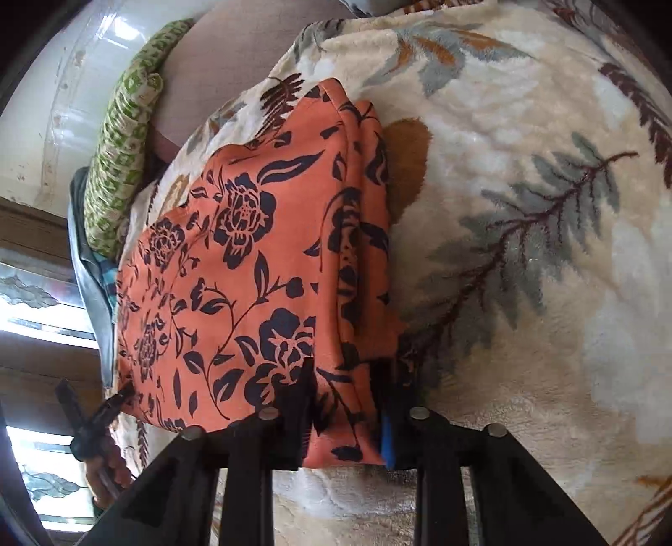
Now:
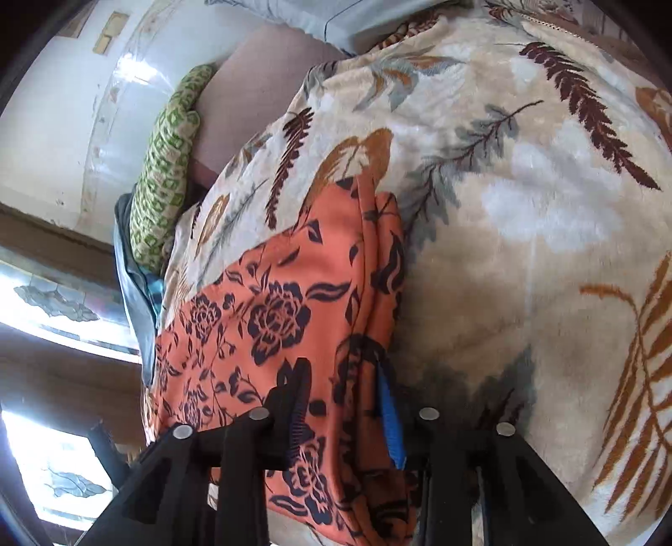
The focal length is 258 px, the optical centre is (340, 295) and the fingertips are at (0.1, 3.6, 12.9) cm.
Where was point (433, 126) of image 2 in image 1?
[497, 140]
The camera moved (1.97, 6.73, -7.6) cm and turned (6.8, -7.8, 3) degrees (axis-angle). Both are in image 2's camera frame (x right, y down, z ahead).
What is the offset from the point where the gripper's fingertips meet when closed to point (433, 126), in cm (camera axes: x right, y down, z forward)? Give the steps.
Match in image 1: (497, 140)
Lens distortion: too large to triangulate
Depth ≈ 18.3 cm
Right of the camera ≈ 8.2 cm
Down from the camera ≈ -15.1 cm
From the fingertips = (right, down, depth) − fingertips = (8.2, -15.1, 18.3) − (0.1, 3.6, 12.9) = (8.1, -18.7, 5.4) cm
Is that point where the fingertips would close? no
